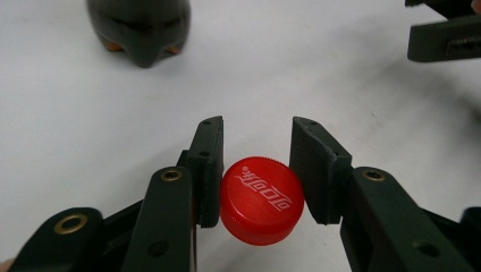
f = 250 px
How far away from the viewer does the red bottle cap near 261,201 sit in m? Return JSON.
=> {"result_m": 0.086}
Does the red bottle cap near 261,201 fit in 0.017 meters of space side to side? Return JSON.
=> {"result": false}
